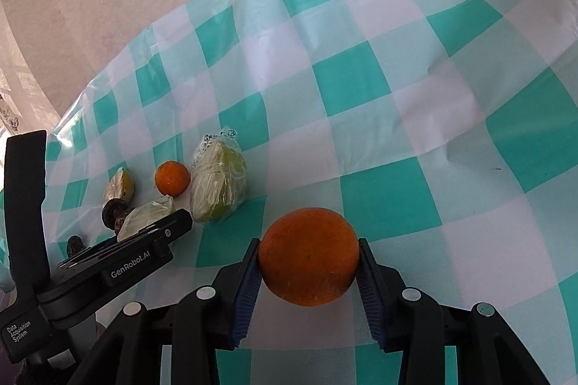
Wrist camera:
Pushing the teal-checked cloth at <441, 89> from its right side in the image, would it travel toward the middle or the edge of the photo? Answer: the middle
Where should a highlight box go to cover the teal-checked cloth at <441, 89>, left or right? Answer: right
